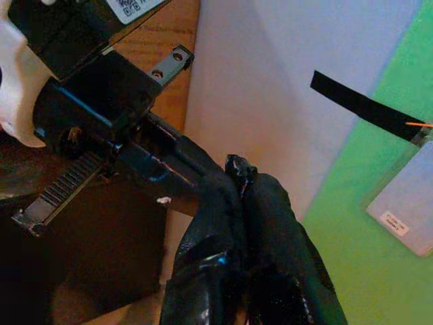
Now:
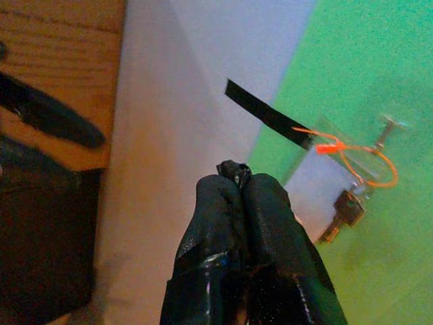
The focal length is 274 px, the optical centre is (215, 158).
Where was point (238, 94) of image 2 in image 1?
[327, 87]
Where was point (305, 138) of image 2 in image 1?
[416, 132]
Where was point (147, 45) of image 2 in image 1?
[222, 43]
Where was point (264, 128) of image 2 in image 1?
[359, 122]
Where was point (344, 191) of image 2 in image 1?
out of view
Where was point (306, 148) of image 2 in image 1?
[417, 144]
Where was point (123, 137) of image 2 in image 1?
[195, 136]
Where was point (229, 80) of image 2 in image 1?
[315, 72]
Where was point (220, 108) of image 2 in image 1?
[304, 103]
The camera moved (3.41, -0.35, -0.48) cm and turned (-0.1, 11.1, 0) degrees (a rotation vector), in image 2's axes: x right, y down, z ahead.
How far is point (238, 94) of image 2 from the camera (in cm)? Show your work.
In image 1: (327, 87)
Lens distortion: small
With the camera's turn undone = (327, 87) rotated by (0.1, -11.1, 0) degrees = (269, 91)
Parallax in x = 269 - 238 = 31 px
Pixels from centre = 269 - 215 = 54 px
Depth = (focal length · move right - pixels from centre · move ahead) / parallax = (274 · 3.41 - 54 · (-0.48)) / 31 = (934.34 - (-25.92)) / 31 = 960.26 / 31 = 31.0 cm
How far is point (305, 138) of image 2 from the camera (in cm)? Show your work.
In image 1: (416, 132)
Lens distortion: small
With the camera's turn undone = (416, 132) rotated by (0.1, -11.1, 0) degrees = (344, 134)
Parallax in x = 344 - 305 = 39 px
Pixels from centre = 344 - 215 = 129 px
Depth = (focal length · move right - pixels from centre · move ahead) / parallax = (274 · 3.41 - 129 · (-0.48)) / 39 = (934.34 - (-61.92)) / 39 = 996.26 / 39 = 25.5 cm
